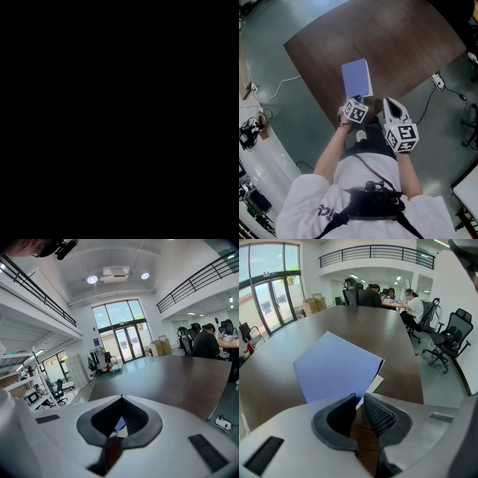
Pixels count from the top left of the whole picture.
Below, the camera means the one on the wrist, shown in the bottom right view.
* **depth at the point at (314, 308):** 3.31m.
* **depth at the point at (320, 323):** 0.43m.
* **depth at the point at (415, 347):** 1.57m.
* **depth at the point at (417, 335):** 2.03m.
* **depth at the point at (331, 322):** 0.43m.
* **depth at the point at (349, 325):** 0.39m.
